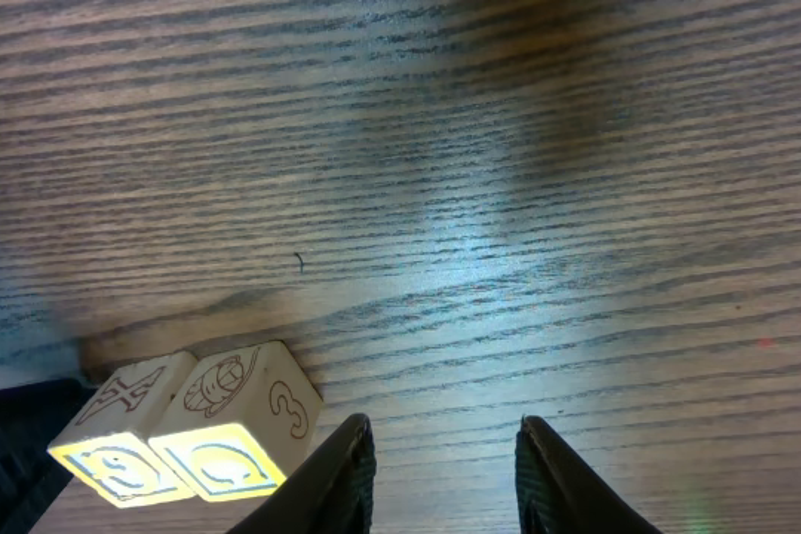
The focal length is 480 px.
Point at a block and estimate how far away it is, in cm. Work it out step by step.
Position in the image: (98, 447)
Endpoints: (120, 506), (122, 368)
Size in the image = sqrt((122 - 120)^2 + (506 - 368)^2) = 138 px
Actual size ≈ 4.0 cm
Distance from the camera = focal length * actual size / size in the image = 480 * 4.0 / 138 = 13.9 cm
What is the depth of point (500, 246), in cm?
12.0
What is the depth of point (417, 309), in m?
0.133
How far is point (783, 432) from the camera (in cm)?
15.1
